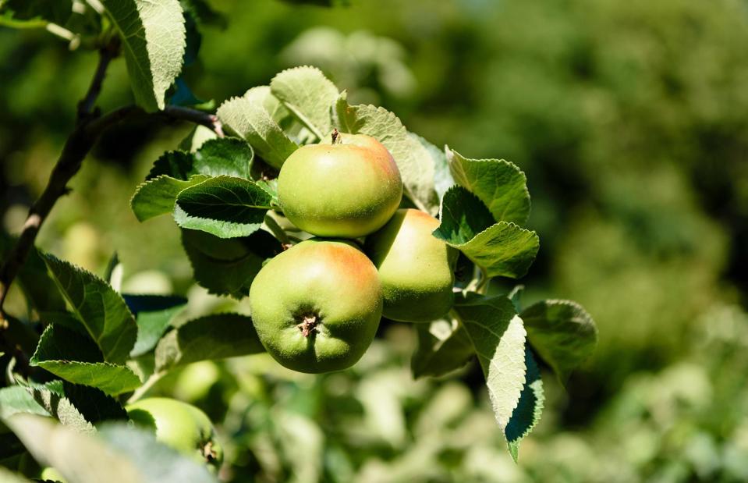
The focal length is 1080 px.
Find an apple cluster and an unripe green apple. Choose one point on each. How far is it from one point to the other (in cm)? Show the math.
Apple cluster: at (343, 268), depth ≈ 53.8 cm
Unripe green apple: at (317, 306), depth ≈ 53.8 cm
Gap across the image ≈ 2.3 cm
Depth gap = 53.8 − 53.8 = 0.0 cm
Straight-line distance = √(gap across the image² + depth gap²) = √(2.3² + 0.0²) = 2.3 cm
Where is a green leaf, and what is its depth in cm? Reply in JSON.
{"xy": [497, 349], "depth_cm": 57.5}
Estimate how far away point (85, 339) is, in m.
0.604
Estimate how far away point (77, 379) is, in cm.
56.4
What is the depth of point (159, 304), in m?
0.689
